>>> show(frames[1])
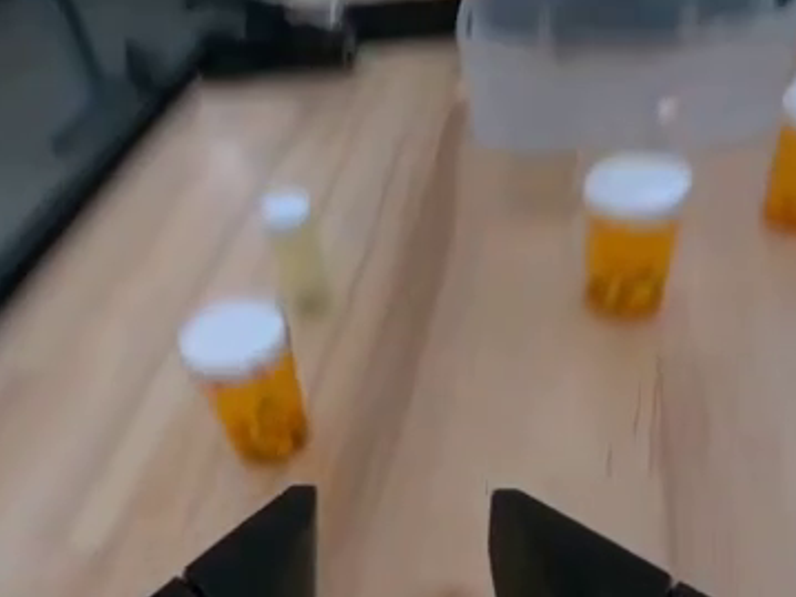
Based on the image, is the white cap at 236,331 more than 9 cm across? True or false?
false
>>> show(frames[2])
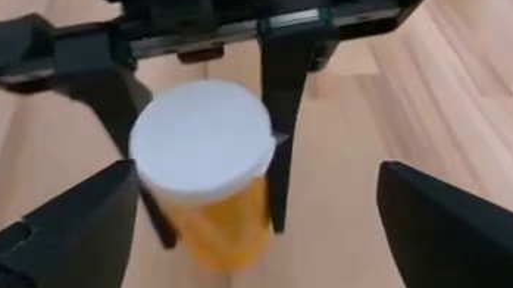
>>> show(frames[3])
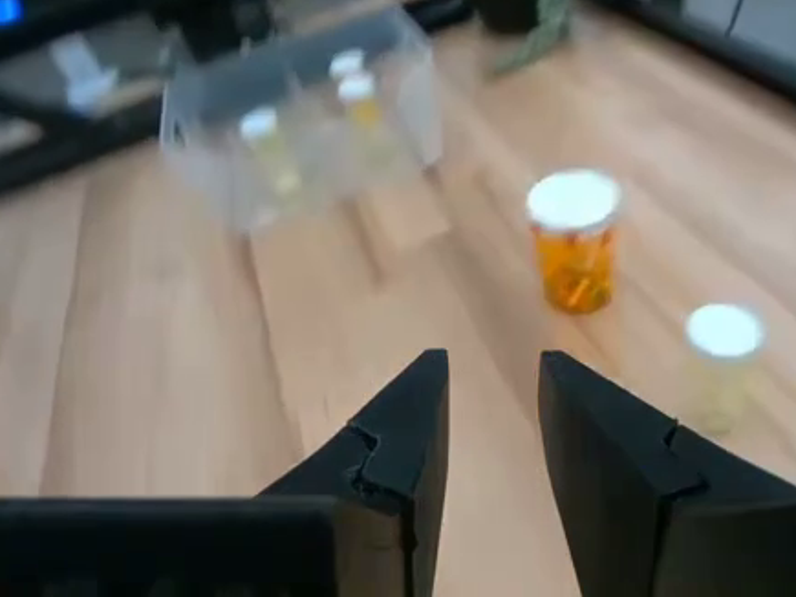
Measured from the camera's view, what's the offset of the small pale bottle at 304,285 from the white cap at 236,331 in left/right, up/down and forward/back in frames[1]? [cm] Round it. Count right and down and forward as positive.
[+2, -4, +10]
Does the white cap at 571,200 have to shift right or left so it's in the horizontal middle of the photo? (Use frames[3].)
left
